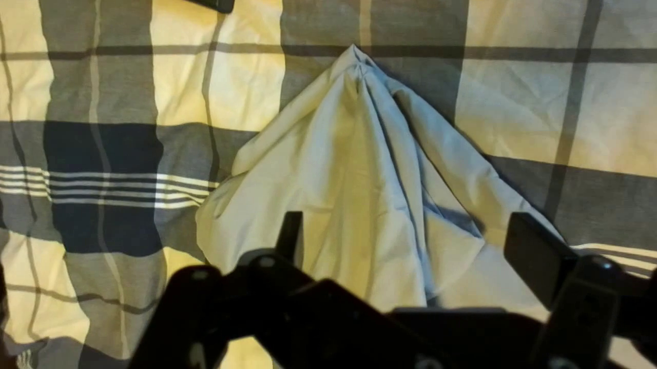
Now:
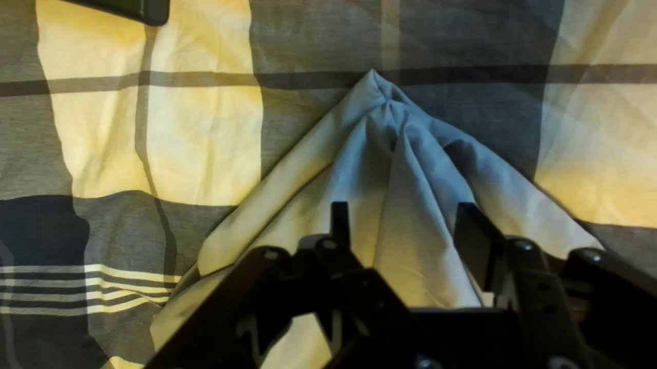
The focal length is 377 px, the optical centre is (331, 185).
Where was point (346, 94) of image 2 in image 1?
[336, 60]
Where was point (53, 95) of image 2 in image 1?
[154, 55]
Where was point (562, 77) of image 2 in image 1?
[473, 55]
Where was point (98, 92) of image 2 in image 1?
[182, 55]
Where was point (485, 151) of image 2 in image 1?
[418, 98]
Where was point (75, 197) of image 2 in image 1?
[158, 125]
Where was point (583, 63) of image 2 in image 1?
[485, 45]
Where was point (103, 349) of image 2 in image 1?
[160, 238]
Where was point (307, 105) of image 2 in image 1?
[312, 68]
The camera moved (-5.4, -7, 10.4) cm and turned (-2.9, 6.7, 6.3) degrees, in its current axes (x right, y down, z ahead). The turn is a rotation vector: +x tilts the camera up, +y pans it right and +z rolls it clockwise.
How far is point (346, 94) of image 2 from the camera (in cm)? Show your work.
In image 1: (336, 60)
Lens distortion: small
Corrected for the turn = (336, 60) rotated by (2.9, -6.7, -6.3) degrees = (276, 40)
Shift in x = 276 - 346 = -70 px
Pixels from centre = 276 - 331 = -55 px
Depth = (focal length * move right - pixels from centre * move ahead) / shift = (377 * (-5.4) - (-55) * 10.4) / (-70) = (-2035.8 - (-572)) / (-70) = -1463.8 / (-70) = 20.9 cm
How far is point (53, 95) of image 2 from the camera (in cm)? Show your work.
In image 1: (154, 55)
Lens distortion: small
Corrected for the turn = (154, 55) rotated by (2.9, -6.7, -6.3) degrees = (77, 48)
Shift in y = 48 - 95 = -47 px
Pixels from centre = 48 - 185 = -137 px
Depth = (focal length * move down - pixels from centre * move ahead) / shift = (377 * (-7) - (-137) * 10.4) / (-47) = (-2639 - (-1424.8)) / (-47) = -1214.2 / (-47) = 25.8 cm
